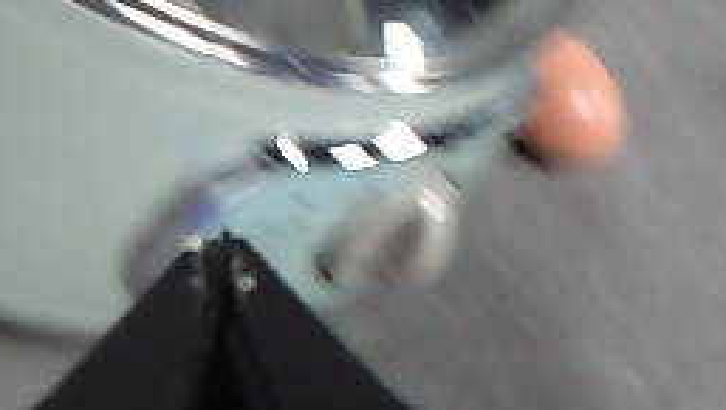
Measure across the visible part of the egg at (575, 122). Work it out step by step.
Real size: about 4.9 cm
Endpoints: (563, 169), (593, 52)
Size in the image = sqrt((593 - 563)^2 + (169 - 52)^2) = 121 px
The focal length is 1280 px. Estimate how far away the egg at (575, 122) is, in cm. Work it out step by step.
Depth = focal length * real size / size in the image = 1280 * 4.9 / 121 = 51.8 cm
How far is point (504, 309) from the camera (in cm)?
44.8
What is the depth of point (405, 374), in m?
0.409
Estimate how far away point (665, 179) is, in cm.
54.1
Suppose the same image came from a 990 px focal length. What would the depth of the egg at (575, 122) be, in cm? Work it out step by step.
Depth = focal length * real size / size in the image = 990 * 4.9 / 121 = 40.1 cm
